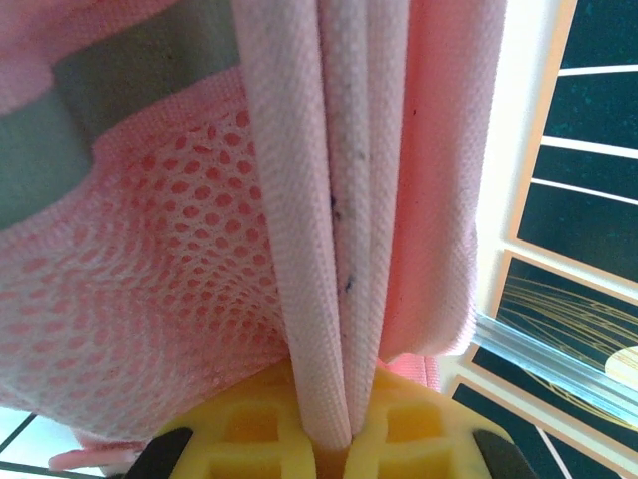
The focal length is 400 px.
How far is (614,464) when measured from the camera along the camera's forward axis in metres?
0.58

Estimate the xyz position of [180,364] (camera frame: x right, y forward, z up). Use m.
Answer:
(-0.032, 0.090, -0.029)

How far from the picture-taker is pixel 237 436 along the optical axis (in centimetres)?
6.4

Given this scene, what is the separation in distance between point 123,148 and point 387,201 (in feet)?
0.19

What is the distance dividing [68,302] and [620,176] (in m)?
0.43

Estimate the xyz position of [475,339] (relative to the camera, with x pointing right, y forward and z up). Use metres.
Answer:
(0.284, 0.717, -0.181)

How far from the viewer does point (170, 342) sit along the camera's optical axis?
8.9 centimetres

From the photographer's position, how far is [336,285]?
6.0 centimetres

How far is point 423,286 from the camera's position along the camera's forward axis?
85 mm

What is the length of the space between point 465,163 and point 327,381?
4.5cm

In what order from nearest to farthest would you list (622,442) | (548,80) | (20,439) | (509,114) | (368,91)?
(368,91)
(20,439)
(548,80)
(509,114)
(622,442)

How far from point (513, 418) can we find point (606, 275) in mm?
316

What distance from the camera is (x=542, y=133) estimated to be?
37.2 cm

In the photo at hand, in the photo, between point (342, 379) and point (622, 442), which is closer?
point (342, 379)

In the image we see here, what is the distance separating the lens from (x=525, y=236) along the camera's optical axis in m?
0.49

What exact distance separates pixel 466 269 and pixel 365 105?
0.04 meters

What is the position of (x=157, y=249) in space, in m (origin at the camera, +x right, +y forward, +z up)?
(-0.035, 0.086, -0.002)

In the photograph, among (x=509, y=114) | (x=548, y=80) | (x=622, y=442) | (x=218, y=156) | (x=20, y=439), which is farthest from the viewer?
(x=622, y=442)

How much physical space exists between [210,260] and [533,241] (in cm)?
49.7

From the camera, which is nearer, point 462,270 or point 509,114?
point 462,270

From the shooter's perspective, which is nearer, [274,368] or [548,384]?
[274,368]

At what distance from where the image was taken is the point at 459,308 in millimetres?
85

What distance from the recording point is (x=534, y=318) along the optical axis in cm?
62.5
